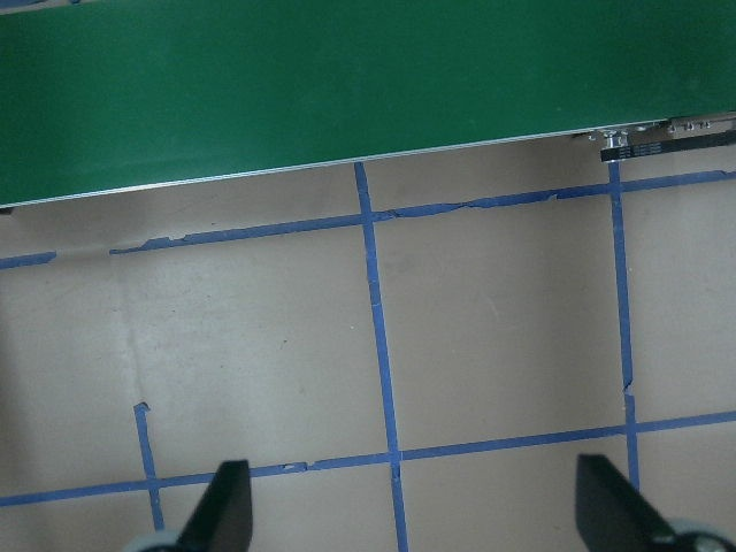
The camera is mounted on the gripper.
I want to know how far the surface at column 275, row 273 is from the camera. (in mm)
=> 516 millimetres
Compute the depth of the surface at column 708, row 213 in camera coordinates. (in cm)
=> 51.2 centimetres
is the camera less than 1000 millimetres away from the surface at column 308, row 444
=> yep
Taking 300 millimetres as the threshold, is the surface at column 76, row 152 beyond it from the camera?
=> yep
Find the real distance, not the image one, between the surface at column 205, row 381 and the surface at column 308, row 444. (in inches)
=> 4.8 inches
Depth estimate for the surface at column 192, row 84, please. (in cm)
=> 41.8 centimetres
